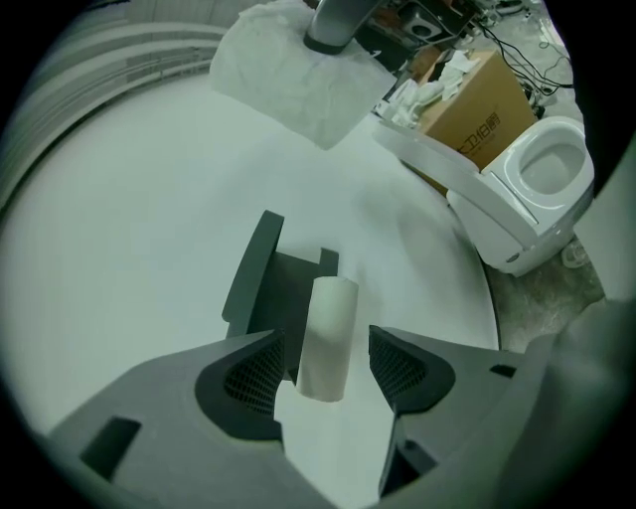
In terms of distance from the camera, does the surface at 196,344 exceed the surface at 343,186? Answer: no
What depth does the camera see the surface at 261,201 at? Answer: From the viewpoint of this photo, the surface at 261,201 is 0.266 m away.
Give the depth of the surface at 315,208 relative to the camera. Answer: Relative to the camera, the surface at 315,208 sits at a depth of 0.309 m.
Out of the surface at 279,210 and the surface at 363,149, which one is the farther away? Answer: Seen from the camera, of the surface at 279,210 and the surface at 363,149 the further one is the surface at 363,149.
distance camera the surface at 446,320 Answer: Measured from the camera, the surface at 446,320 is 0.326 m away.
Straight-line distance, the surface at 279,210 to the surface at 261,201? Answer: The distance of the surface at 279,210 from the surface at 261,201 is about 0.039 m.
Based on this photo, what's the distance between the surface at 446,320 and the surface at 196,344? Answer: The distance of the surface at 446,320 from the surface at 196,344 is about 0.543 m.
